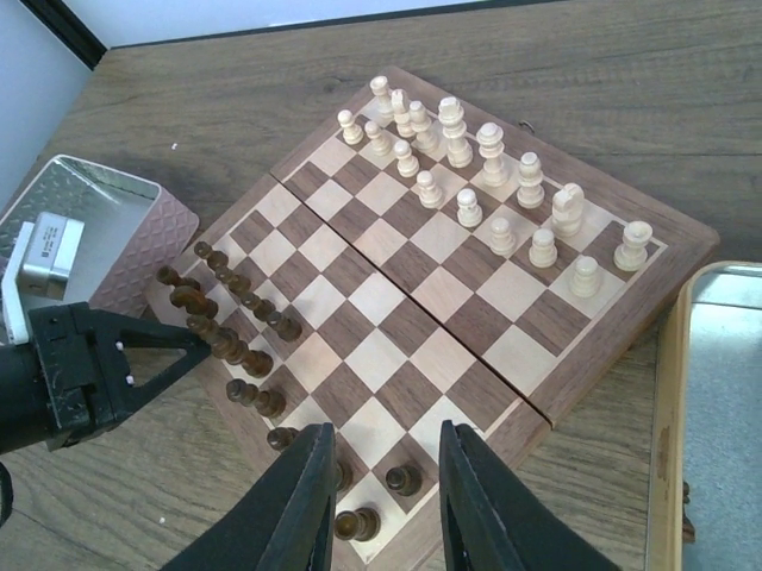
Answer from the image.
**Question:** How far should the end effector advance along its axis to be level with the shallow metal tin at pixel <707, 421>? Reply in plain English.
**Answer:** Something like 11.9 cm.

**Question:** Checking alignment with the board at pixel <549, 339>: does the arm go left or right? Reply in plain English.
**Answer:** Right, I think.

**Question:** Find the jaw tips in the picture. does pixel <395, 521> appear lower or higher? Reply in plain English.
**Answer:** Pixel <395, 521> is lower in the picture.

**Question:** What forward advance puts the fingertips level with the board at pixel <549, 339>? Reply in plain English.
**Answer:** About 15.3 cm.

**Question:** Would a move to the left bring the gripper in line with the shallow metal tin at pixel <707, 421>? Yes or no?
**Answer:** no

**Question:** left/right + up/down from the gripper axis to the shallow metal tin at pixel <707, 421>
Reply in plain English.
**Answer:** Shift 16.9 cm right and 9.5 cm down.

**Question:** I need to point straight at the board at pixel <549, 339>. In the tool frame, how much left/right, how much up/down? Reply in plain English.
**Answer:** Go 9.3 cm right and 6.7 cm down.

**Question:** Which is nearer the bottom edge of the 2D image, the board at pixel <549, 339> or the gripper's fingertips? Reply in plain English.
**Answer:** The gripper's fingertips are nearer the bottom of the 2D image than the board at pixel <549, 339>.

